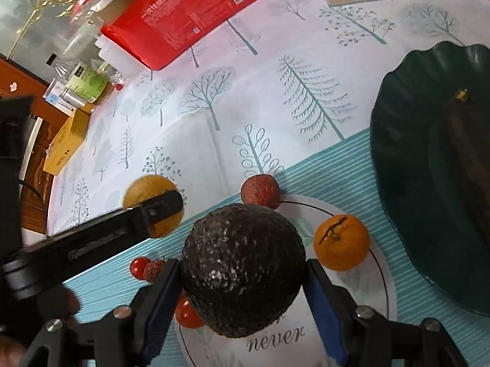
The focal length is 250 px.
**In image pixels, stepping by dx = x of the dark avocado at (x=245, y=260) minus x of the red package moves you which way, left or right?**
right

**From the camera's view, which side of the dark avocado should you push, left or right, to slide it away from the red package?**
left

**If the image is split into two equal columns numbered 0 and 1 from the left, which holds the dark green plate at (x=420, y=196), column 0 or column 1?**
column 1

